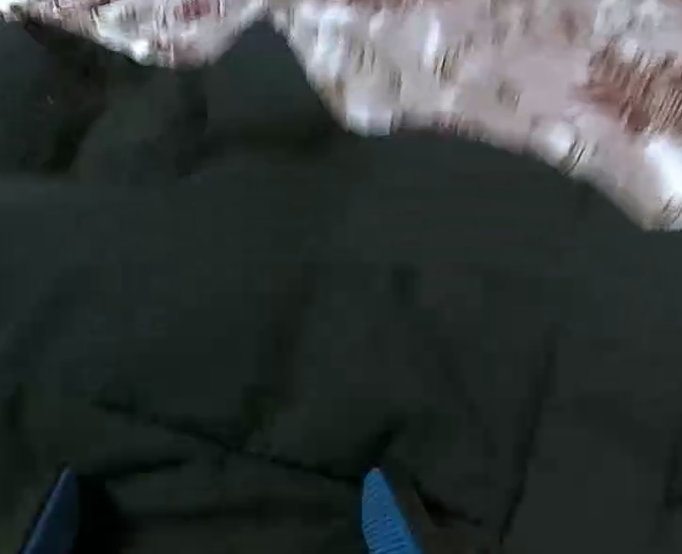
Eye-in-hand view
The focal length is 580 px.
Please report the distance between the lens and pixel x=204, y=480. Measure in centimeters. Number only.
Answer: 13.1
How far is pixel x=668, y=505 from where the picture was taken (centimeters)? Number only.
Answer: 13.0
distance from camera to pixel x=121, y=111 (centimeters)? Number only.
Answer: 28.8
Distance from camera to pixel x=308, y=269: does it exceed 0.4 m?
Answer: Nope
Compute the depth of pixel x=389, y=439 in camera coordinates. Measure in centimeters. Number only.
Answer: 14.4
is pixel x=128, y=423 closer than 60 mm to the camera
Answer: Nope
